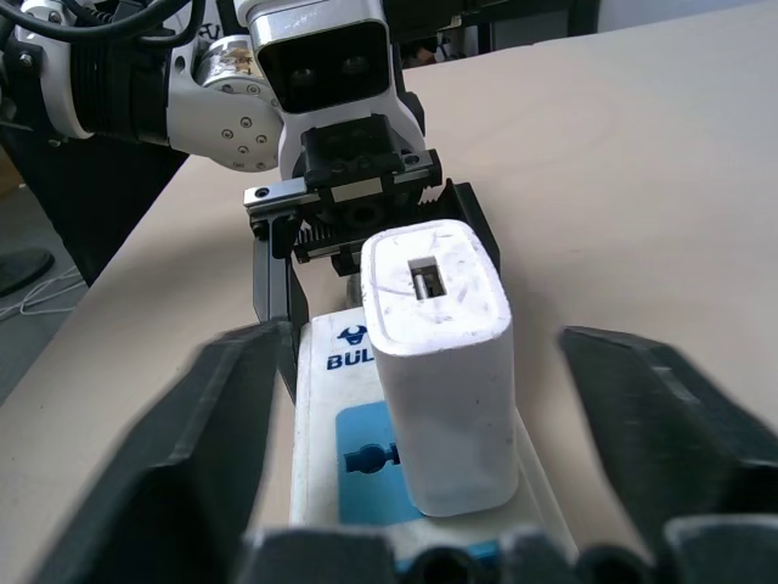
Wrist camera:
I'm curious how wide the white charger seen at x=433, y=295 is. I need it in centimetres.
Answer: approx. 2.4cm
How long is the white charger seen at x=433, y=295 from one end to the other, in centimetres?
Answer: approx. 6.4cm
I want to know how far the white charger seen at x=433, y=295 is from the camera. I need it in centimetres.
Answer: approx. 9.3cm
